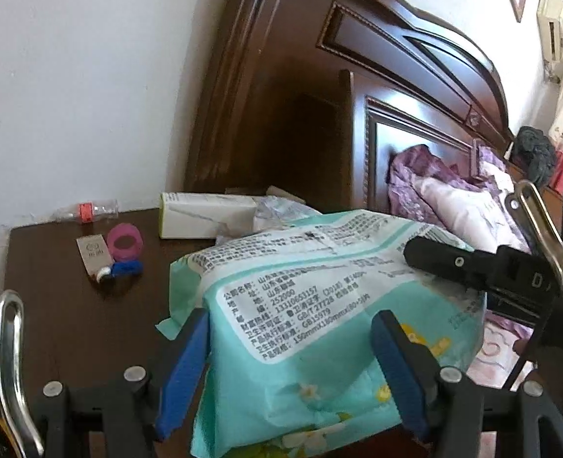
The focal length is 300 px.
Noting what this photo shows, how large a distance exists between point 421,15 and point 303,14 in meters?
0.312

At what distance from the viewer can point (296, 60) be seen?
42.5 centimetres

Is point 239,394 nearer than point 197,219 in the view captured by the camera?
Yes

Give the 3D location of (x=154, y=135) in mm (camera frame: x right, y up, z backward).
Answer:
(-184, 135, -393)

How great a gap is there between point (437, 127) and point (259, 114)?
0.474 m

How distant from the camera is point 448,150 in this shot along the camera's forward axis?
71.6cm

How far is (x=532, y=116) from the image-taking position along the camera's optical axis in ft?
6.830

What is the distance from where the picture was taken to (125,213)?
0.418 metres

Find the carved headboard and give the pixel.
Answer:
(353, 72)

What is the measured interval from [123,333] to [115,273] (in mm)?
70

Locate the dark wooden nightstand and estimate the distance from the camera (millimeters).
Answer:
(54, 293), 253 millimeters

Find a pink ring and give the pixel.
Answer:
[125, 239]

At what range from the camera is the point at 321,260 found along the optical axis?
152mm

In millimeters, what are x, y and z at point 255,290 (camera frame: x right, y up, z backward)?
(-11, -27, -128)

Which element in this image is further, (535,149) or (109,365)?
(535,149)

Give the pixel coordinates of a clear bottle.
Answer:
[84, 210]

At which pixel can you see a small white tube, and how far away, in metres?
(104,273), 0.280 metres

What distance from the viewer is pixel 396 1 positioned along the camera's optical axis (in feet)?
1.362

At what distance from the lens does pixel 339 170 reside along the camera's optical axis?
0.443 metres

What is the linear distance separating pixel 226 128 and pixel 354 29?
0.289m

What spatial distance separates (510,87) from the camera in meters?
1.192

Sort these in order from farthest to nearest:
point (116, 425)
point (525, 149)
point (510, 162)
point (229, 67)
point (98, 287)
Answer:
point (510, 162)
point (525, 149)
point (229, 67)
point (98, 287)
point (116, 425)
